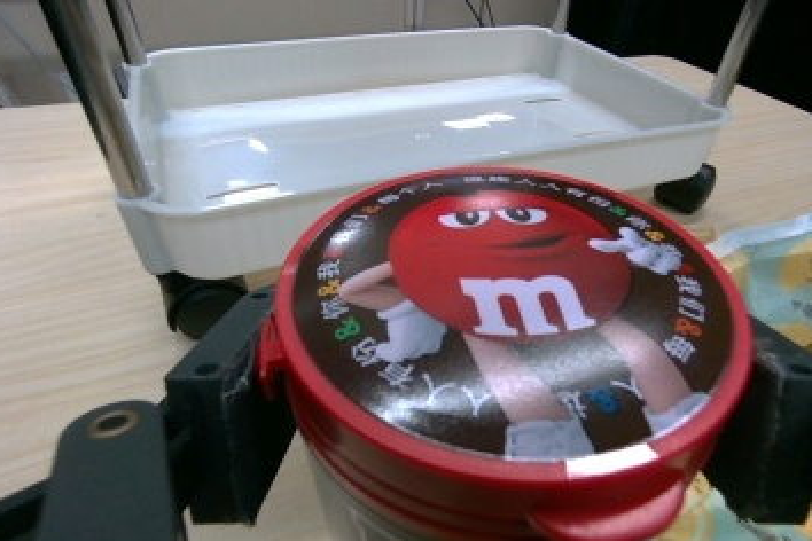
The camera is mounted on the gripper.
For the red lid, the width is 0.062 m.
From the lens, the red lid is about 0.068 m away.
